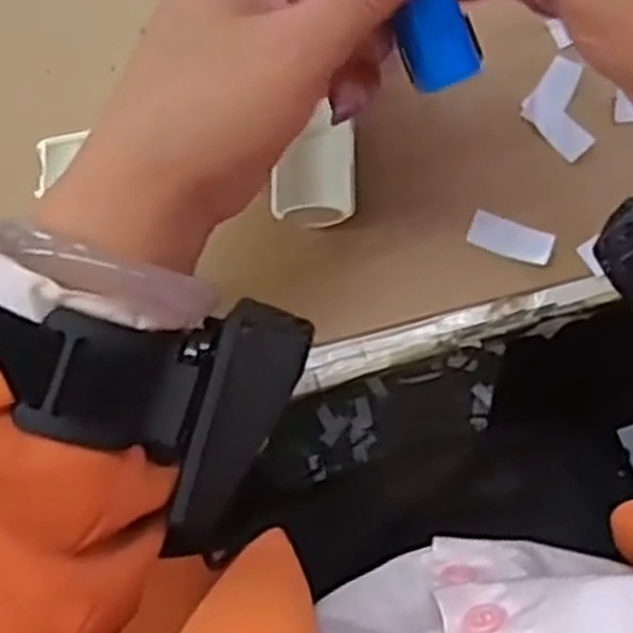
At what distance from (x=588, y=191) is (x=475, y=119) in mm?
58

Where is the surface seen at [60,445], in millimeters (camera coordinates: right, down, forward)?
(-70, 35, 267)

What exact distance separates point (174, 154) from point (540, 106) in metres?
0.195

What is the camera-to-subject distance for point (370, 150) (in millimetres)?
383

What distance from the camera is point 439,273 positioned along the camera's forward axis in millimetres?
384

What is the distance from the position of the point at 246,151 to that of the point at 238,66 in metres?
0.026

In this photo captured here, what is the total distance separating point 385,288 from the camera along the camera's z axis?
15.14 inches

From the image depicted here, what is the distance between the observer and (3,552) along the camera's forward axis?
0.261 m

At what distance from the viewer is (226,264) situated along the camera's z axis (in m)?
0.375

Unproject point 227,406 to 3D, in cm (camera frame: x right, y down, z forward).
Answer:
(-2.7, 2.7, 29.2)

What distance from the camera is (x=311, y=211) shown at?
0.363 metres

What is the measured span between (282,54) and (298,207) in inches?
4.35

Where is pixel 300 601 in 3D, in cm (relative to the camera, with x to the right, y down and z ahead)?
(-0.4, 8.6, 29.7)

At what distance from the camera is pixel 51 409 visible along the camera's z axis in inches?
10.44

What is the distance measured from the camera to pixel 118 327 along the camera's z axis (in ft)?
0.887

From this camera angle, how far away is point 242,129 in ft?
0.863

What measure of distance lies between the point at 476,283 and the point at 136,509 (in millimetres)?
167

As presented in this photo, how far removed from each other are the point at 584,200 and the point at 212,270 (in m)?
0.161
